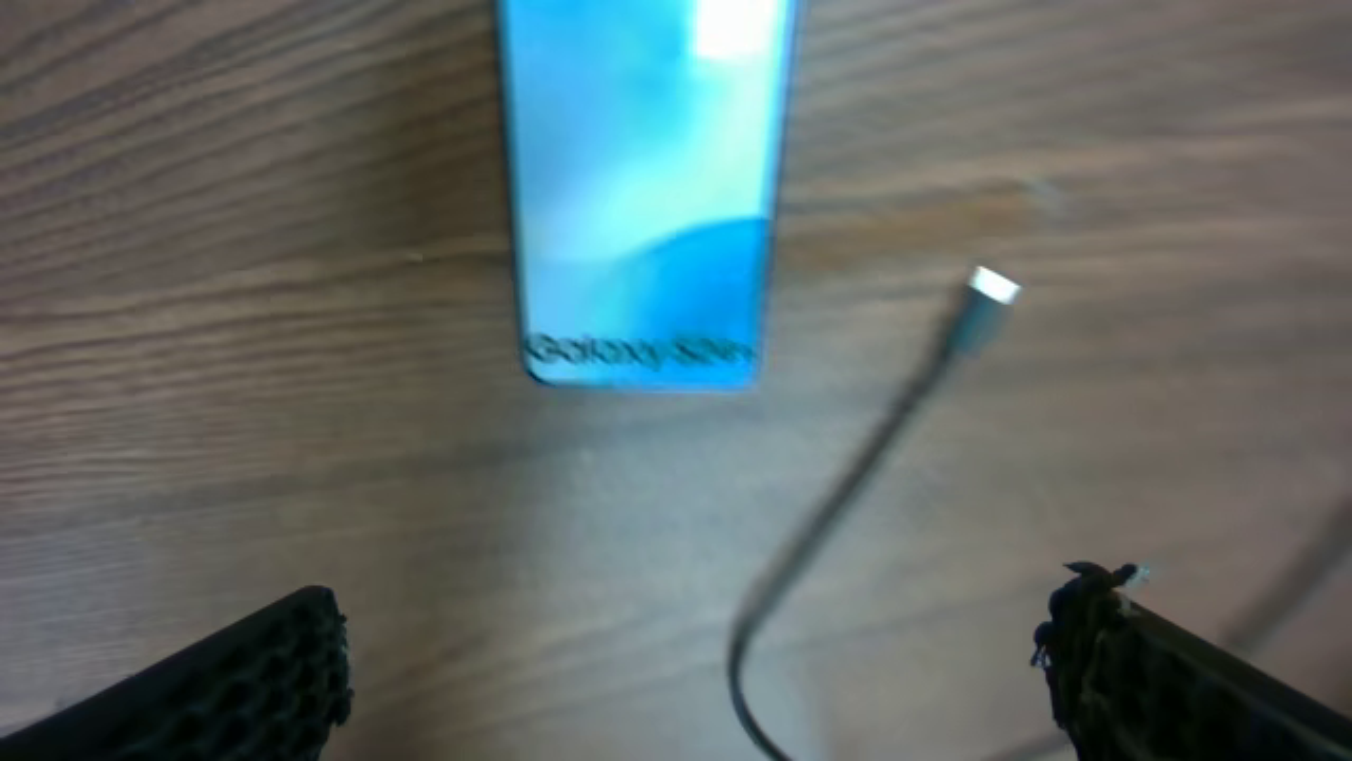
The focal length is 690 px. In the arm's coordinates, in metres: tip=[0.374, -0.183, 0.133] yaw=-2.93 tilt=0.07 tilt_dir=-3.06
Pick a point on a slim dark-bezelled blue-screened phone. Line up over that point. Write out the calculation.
Slim dark-bezelled blue-screened phone: at (645, 81)
Where the gripper would land: (645, 304)
Offset right in the image ≈ 0.001 m
Offset up in the image ≈ 0.062 m
Image right, in the arm's axes = (cos(yaw), sin(yaw)) = (cos(-2.93), sin(-2.93)) = (-0.978, -0.210)
Image up, in the arm's axes = (-sin(yaw), cos(yaw)) = (0.210, -0.978)
Move = offset right × image right + offset up × image up = 0.001 × (-0.978, -0.210) + 0.062 × (0.210, -0.978) = (0.012, -0.061) m
Goal = tip + move = (0.374, -0.183) + (0.012, -0.061) = (0.386, -0.244) m
Distance to move = √(0.012² + (-0.061)²) = 0.062 m
Lined up already (within 0.02 m)? 0.062 ≥ 0.02, so no
